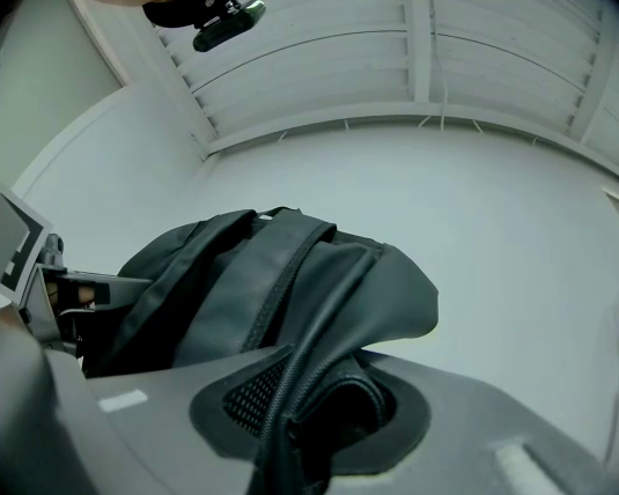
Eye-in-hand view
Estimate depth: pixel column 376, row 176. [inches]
Somewhere near 34.3in.

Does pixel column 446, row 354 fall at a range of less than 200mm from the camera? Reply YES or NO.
NO

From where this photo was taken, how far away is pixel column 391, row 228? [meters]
About 0.683m.

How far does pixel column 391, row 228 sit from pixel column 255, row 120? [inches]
Estimated: 59.0in.

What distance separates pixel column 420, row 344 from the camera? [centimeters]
Somewhere near 42.8cm.

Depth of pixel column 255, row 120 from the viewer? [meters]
About 1.358m.

